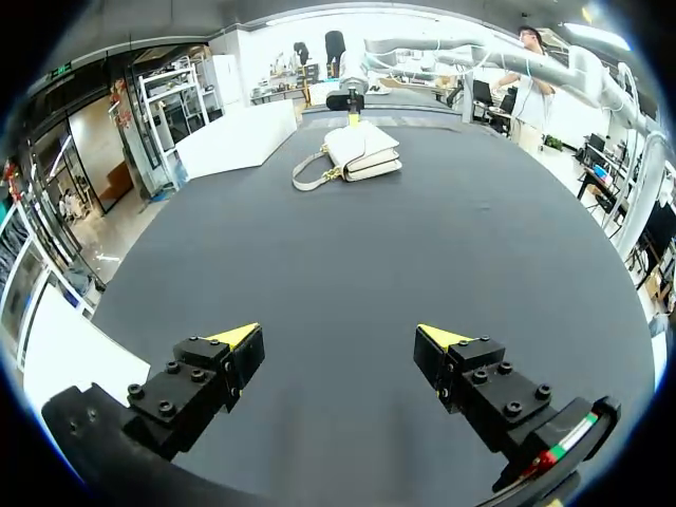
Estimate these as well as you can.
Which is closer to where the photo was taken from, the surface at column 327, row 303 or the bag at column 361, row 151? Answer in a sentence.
The closer one is the surface at column 327, row 303.
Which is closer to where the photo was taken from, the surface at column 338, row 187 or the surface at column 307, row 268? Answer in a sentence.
The closer one is the surface at column 307, row 268.
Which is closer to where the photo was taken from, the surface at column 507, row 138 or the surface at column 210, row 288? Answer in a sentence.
The closer one is the surface at column 210, row 288.
